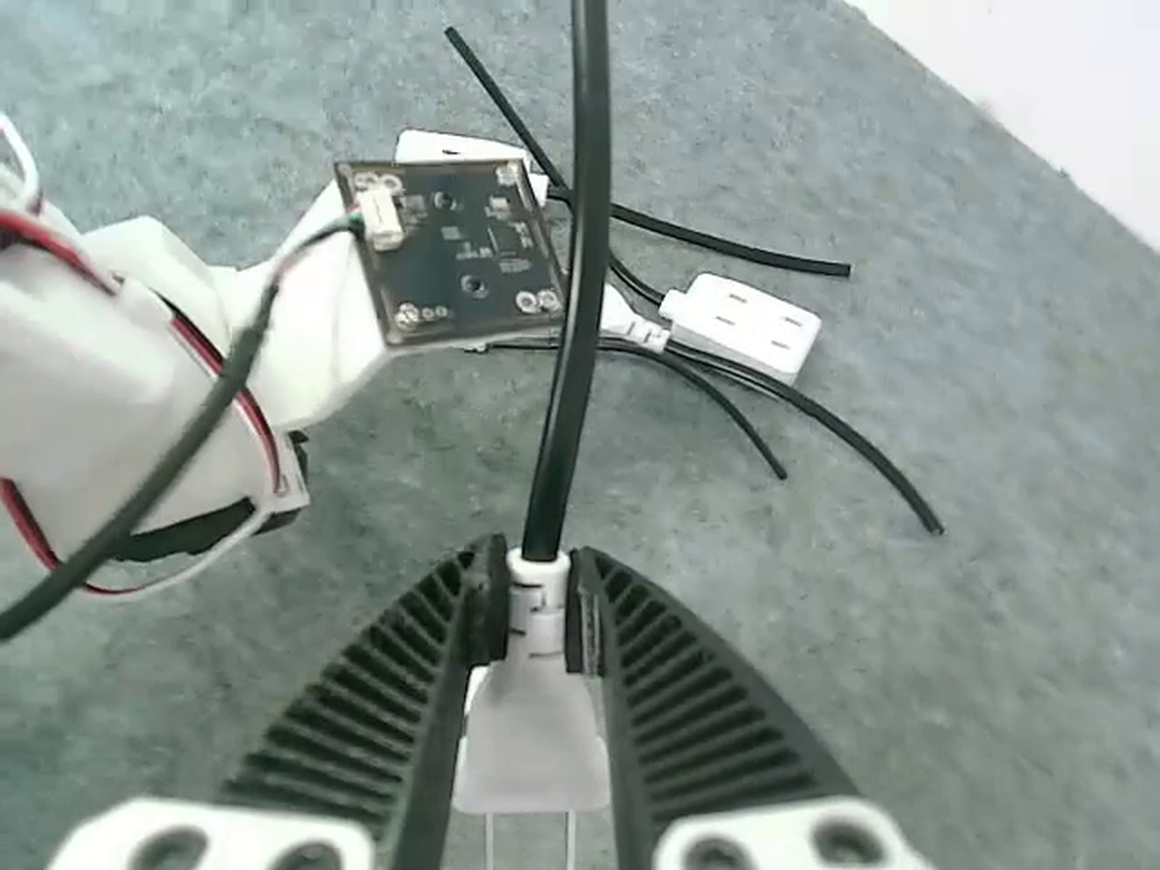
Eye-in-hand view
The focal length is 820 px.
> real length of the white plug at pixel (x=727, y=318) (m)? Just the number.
0.062
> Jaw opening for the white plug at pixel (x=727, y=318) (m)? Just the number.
0.031
